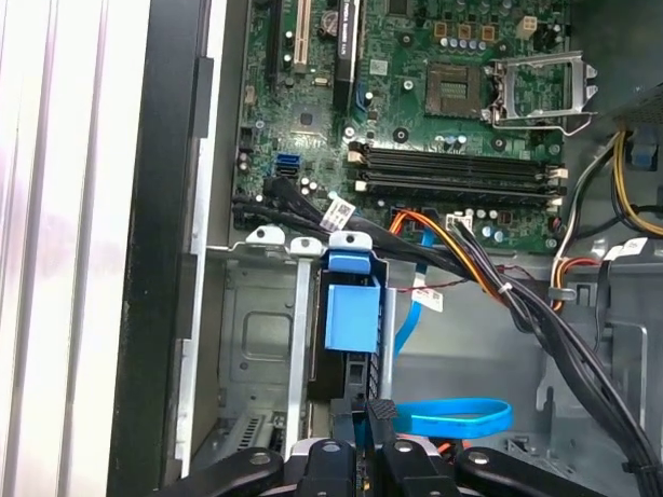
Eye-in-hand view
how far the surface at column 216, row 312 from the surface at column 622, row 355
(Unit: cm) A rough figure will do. 26
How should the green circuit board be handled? Gently, by its edges, while guarding against static.
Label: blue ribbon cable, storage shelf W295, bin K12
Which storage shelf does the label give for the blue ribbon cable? Shelf W295
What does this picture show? It shows the inside of an open desktop computer case with a green circuit board, bundles of cables and a black gripper at the bottom edge.
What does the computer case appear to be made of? It appears to be made of grey sheet metal.
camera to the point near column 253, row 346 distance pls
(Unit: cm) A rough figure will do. 32
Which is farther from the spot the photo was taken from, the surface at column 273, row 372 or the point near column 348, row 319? surface at column 273, row 372
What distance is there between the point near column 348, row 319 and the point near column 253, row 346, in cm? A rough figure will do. 17
